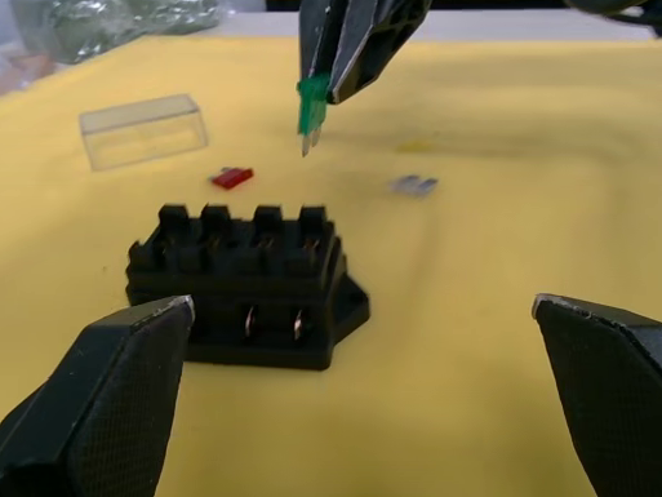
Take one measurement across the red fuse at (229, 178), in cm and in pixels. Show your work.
Actual size ≈ 1.9 cm
Edges: (212, 178), (249, 178)
Size in pixels = 249 - 212 = 37 px
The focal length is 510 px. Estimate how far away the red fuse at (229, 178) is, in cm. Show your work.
Distance = focal length · actual size / size in pixels = 510 · 1.9 / 37 = 26.2 cm
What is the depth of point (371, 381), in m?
0.143
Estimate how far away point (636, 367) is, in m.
0.070
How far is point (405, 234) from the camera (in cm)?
20.6
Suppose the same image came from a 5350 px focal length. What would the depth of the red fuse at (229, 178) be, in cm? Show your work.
Distance = focal length · actual size / size in pixels = 5350 · 1.9 / 37 = 274.7 cm
